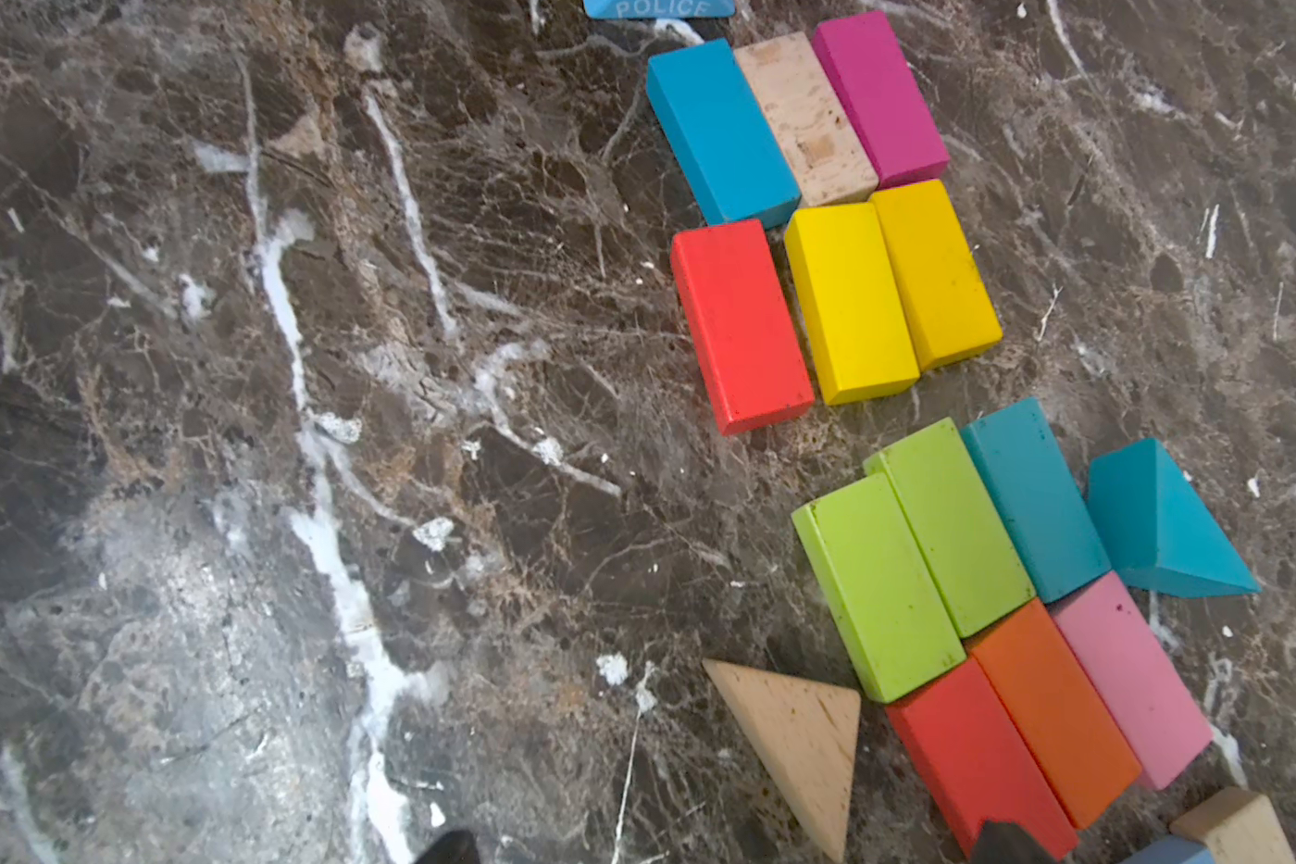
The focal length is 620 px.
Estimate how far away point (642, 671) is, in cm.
18.5
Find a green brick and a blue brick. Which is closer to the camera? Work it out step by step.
Green brick: pixel (891, 618), depth ≈ 18.8 cm
Blue brick: pixel (705, 105), depth ≈ 20.9 cm
Compare the depths: 18.8 < 20.9
Closer: green brick
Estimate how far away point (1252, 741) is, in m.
0.224
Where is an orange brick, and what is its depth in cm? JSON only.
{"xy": [1057, 710], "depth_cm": 19.3}
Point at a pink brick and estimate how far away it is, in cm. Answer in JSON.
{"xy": [1100, 621], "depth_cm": 20.2}
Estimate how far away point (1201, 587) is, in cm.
20.5
